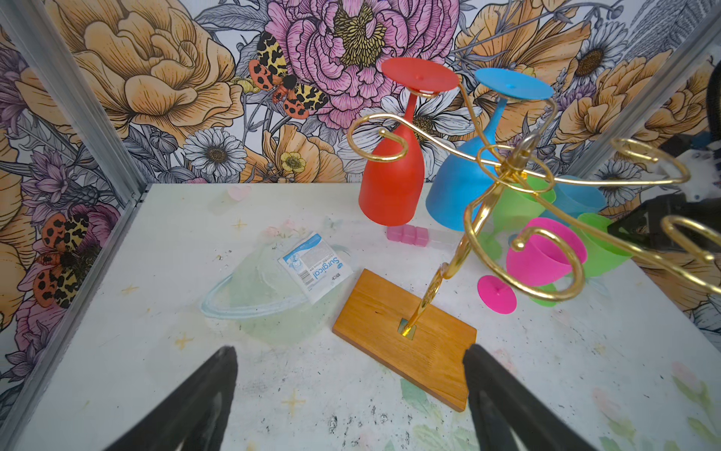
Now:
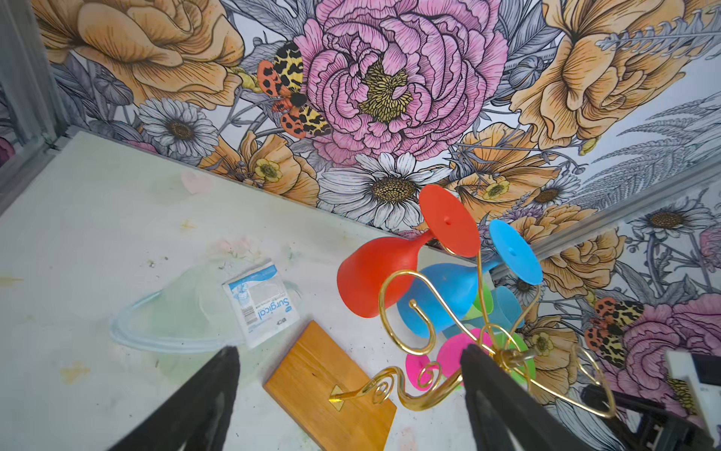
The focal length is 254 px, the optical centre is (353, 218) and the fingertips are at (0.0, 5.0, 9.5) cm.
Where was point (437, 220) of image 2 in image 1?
[408, 79]
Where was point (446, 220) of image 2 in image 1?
[418, 77]
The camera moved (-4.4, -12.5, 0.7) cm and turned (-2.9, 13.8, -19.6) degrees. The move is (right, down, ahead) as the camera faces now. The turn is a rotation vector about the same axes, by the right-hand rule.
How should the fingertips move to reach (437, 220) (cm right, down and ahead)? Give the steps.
In image 1: (408, 79)
Lens distortion: small
With the camera's turn undone = (408, 79) rotated by (2.9, -13.8, 19.6) degrees = (392, 85)
Disparity in y = 85 - 220 = -135 px
Pixels from centre = 85 - 218 = -133 px
Depth = (focal length * move down - pixels from centre * move ahead) / disparity = (254 * (-12.5) - (-133) * 0.7) / (-135) = (-3175 - (-93.1)) / (-135) = -3081.9 / (-135) = 22.8 cm
Right of the camera = (x - centre x) * depth / focal length = (437 - 353) * 22.8 / 254 = 7.5 cm
Down from the camera = (y - centre y) * depth / focal length = (220 - 218) * 22.8 / 254 = 0.2 cm
From the fingertips = (right, down, depth) - fingertips = (7.5, 0.2, 22.8) - (0.0, 5.0, 9.5) = (7.5, -4.8, 13.3) cm
Would closing now pinch that exact spot? no
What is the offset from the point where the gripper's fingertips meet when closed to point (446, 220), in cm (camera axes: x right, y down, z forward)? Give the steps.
In image 1: (418, 77)
Lens distortion: small
With the camera's turn undone = (418, 77) rotated by (2.9, -13.8, 19.6) degrees = (402, 87)
Disparity in y = 87 - 220 = -133 px
Pixels from centre = 87 - 218 = -131 px
Depth = (focal length * move down - pixels from centre * move ahead) / disparity = (254 * (-12.5) - (-131) * 0.7) / (-133) = (-3175 - (-91.7)) / (-133) = -3083.3 / (-133) = 23.2 cm
Right of the camera = (x - centre x) * depth / focal length = (446 - 353) * 23.2 / 254 = 8.5 cm
Down from the camera = (y - centre y) * depth / focal length = (220 - 218) * 23.2 / 254 = 0.2 cm
From the fingertips = (right, down, depth) - fingertips = (8.5, 0.2, 23.2) - (0.0, 5.0, 9.5) = (8.5, -4.8, 13.7) cm
Would closing now pinch that exact spot? no
